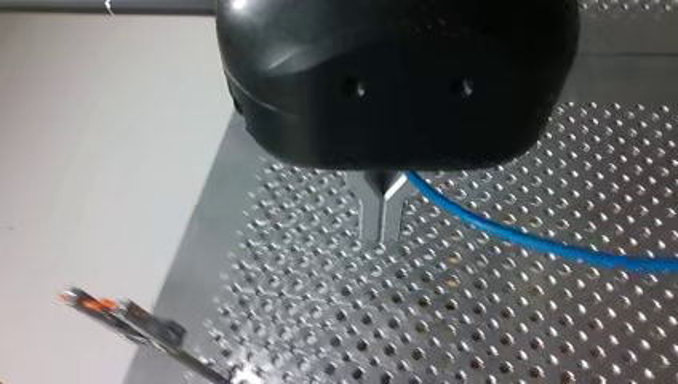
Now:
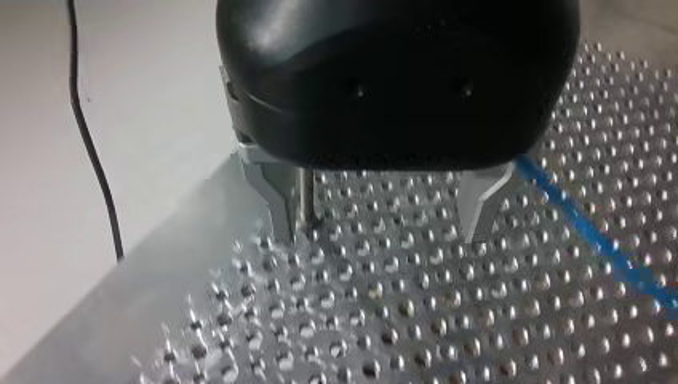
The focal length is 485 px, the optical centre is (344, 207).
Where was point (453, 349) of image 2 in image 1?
out of view
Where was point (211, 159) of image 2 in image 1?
[124, 354]
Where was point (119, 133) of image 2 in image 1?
[39, 362]
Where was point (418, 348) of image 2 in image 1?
out of view
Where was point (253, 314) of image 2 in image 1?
out of view
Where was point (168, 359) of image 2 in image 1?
out of view
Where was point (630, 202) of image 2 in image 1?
[473, 246]
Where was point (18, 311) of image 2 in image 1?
out of view
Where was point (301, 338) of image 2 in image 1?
out of view
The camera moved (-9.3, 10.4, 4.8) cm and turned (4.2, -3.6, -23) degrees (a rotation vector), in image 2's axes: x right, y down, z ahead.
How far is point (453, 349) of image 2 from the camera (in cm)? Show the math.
In image 1: out of view, so can't triangulate
Estimated depth ~ 26.3 cm
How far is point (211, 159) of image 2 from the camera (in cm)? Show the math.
In image 1: (124, 354)
Lens distortion: small
Corrected for the turn = (124, 354) rotated by (-4.2, 3.6, 23) degrees = (110, 296)
Parallax in y = 296 - 159 = 137 px
Pixels from centre = 296 - 207 = 89 px
Depth = (focal length * move down - pixels from centre * move ahead) / parallax = (485 * 10.4 - 89 * 4.8) / 137 = (5044 - 427.2) / 137 = 4616.8 / 137 = 33.7 cm
